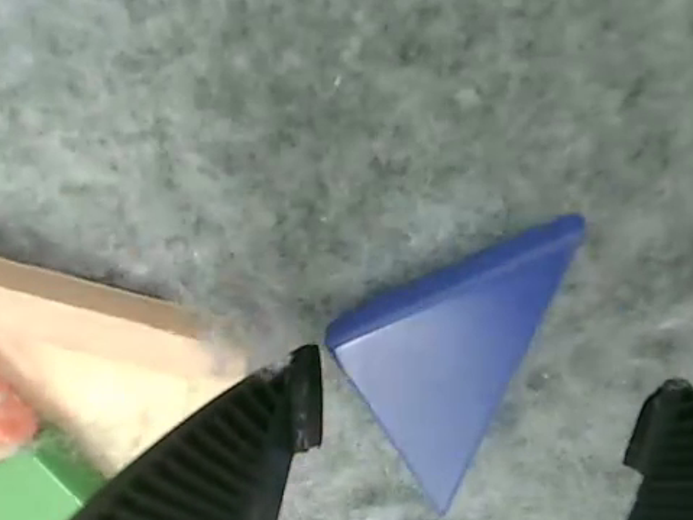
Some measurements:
<question>Depth estimate for the spot at <169, 38>, please.</question>
<answer>10.3 cm</answer>
<question>Depth estimate for the grey table at <368, 76>, please.</question>
<answer>10.4 cm</answer>
<question>Depth estimate for the dark blue triangle at <456, 342>, please.</question>
<answer>11.8 cm</answer>
<question>Depth estimate for the square wooden tray at <33, 300>, please.</question>
<answer>11.7 cm</answer>
<question>Depth estimate for the spot at <55, 273>, please.</question>
<answer>12.1 cm</answer>
